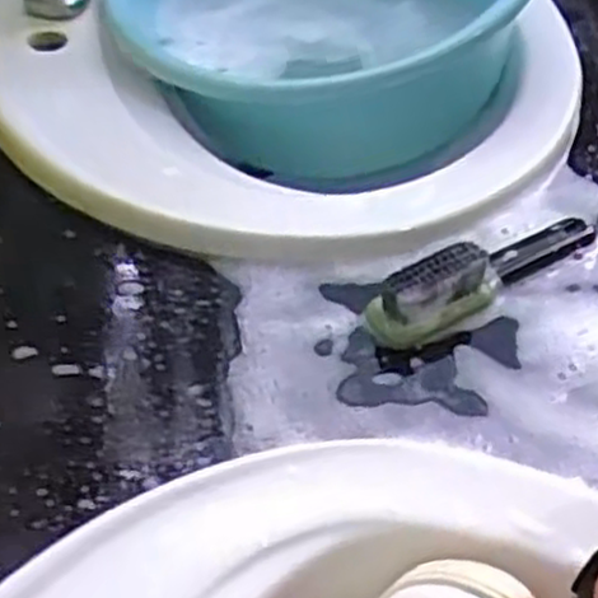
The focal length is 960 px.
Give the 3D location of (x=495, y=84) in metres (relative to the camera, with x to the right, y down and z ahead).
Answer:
(0.154, -0.168, 0.742)

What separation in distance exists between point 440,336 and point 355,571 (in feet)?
0.532

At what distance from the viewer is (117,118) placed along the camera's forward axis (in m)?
0.662

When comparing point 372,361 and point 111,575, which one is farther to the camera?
point 372,361

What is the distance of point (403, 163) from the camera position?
74.5 centimetres

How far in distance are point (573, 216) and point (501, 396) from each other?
6.42 inches

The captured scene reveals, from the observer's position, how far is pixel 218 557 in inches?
16.32

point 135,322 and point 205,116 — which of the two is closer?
point 135,322

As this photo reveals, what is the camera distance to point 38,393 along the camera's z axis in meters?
0.497

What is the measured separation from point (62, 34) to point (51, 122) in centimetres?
13.0

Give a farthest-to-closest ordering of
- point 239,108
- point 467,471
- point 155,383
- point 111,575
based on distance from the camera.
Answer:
point 239,108 > point 155,383 > point 467,471 > point 111,575

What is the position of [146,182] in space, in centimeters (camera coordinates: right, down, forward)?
(-9.3, -7.1, 60.5)

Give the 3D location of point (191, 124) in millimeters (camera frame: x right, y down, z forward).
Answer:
(-76, -125, 703)

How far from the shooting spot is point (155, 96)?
2.232 feet

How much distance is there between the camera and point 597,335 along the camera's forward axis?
0.532 m

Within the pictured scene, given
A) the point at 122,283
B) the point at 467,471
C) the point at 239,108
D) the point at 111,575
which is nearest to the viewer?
the point at 111,575

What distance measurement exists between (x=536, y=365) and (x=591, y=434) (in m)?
0.053

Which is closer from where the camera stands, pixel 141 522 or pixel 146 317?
pixel 141 522

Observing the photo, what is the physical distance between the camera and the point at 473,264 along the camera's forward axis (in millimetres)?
533

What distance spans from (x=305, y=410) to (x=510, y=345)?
0.127 m

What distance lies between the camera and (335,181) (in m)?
0.746

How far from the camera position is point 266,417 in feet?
1.603

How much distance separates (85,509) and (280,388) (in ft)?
0.372
